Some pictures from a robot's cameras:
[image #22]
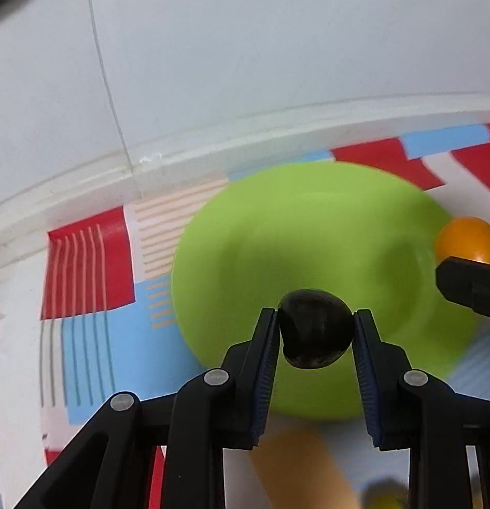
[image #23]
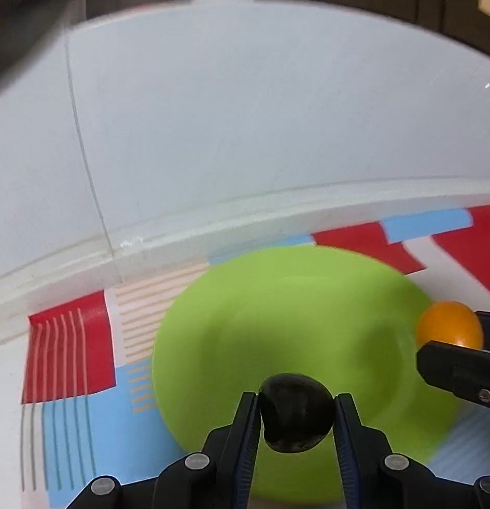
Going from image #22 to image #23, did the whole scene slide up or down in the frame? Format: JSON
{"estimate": "down"}
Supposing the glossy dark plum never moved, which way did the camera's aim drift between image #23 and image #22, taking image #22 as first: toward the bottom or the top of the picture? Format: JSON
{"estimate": "the top"}
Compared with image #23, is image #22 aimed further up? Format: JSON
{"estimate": "no"}
